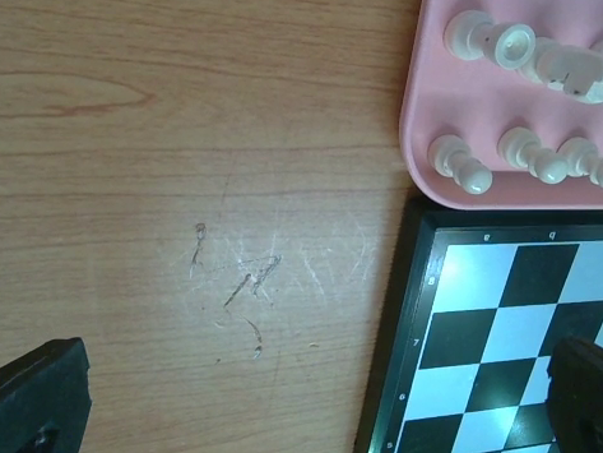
the pawn located at (x=449, y=152) grasp width: 1.1 centimeters
distance camera to the board located at (x=491, y=286): 21.1 centimeters
